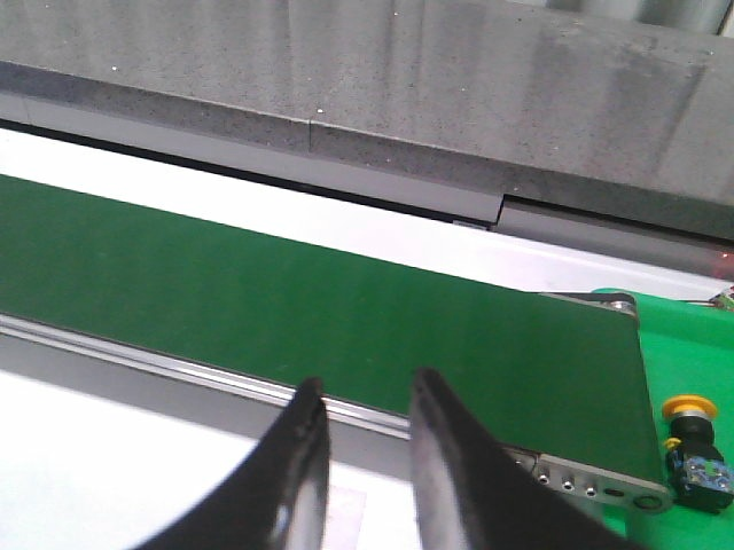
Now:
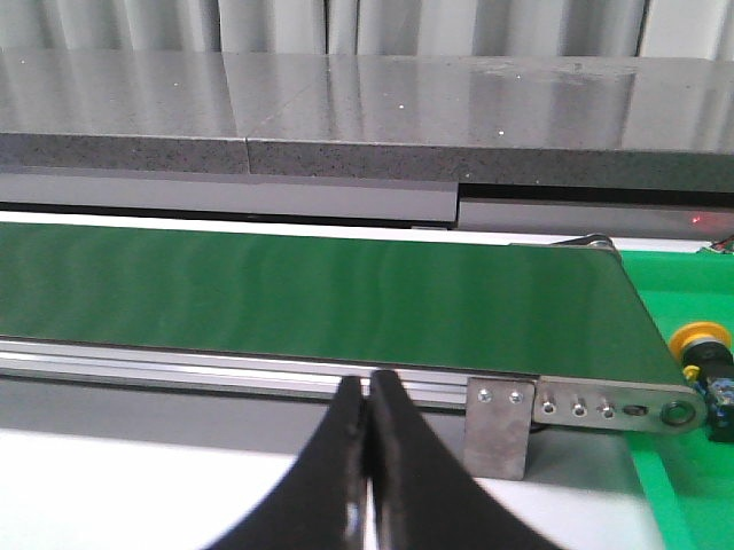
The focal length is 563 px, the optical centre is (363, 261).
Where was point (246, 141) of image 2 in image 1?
[309, 123]
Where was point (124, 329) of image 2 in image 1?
[201, 345]
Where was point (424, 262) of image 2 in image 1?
[461, 304]
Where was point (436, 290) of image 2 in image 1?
[467, 340]
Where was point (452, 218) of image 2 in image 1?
[493, 219]
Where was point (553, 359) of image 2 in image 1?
[555, 436]
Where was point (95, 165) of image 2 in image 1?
[164, 120]
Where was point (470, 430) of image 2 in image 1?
hidden
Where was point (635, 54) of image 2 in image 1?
[718, 29]
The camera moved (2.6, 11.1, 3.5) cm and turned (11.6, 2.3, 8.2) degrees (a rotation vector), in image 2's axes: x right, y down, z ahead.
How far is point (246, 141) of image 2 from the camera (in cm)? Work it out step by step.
In image 1: (309, 123)
Lens distortion: small
With the camera's turn undone = (309, 123) rotated by (-11.6, -2.3, -8.2) degrees = (277, 249)
Parallax in y = 249 - 141 = 108 px
Pixels from centre = 249 - 261 = -12 px
Depth = (focal length · move down - pixels from centre · move ahead) / parallax = (563 · 11.1 - (-12) · 3.5) / 108 = (6249.3 - (-42)) / 108 = 6291.3 / 108 = 58.3 cm
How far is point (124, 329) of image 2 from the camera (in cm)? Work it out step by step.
In image 1: (201, 345)
Lens distortion: small
With the camera's turn undone = (201, 345) rotated by (-11.6, -2.3, -8.2) degrees = (189, 495)
Parallax in y = 495 - 329 = 166 px
Pixels from centre = 495 - 261 = 234 px
Depth = (focal length · move down - pixels from centre · move ahead) / parallax = (563 · 11.1 - 234 · 3.5) / 166 = (6249.3 - 819) / 166 = 5430.3 / 166 = 32.7 cm
